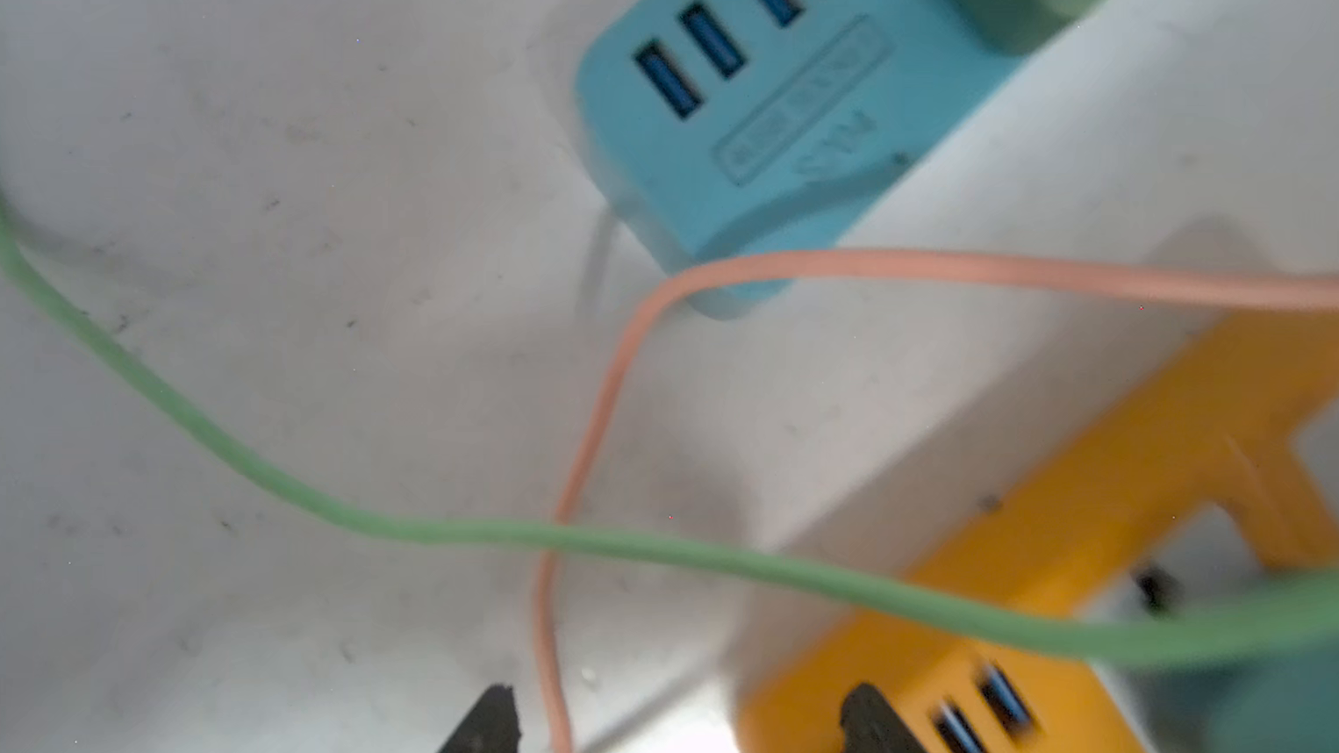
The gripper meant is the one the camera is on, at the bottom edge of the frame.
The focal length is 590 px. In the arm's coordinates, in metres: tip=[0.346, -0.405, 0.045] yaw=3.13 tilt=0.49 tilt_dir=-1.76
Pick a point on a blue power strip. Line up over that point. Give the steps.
Blue power strip: pixel (799, 63)
Spot straight below the gripper: (663, 634)
Gap right in the picture ≈ 0.020 m
Gap up in the picture ≈ 0.098 m
Picture right, in the arm's axes = (cos(yaw), sin(yaw)) = (cos(3.13), sin(3.13)) = (-1.000, 0.012)
Picture up, in the arm's axes = (-sin(yaw), cos(yaw)) = (-0.012, -1.000)
Move = gap right × picture right + gap up × picture up = 0.020 × (-1.000, 0.012) + 0.098 × (-0.012, -1.000) = (-0.021, -0.098) m
Target = tip + move = (0.346, -0.405) + (-0.021, -0.098) = (0.325, -0.503) m
Distance to move = √((-0.021)² + (-0.098)²) = 0.100 m
Already lined up (within 0.02 m)? 0.100 ≥ 0.02, so no
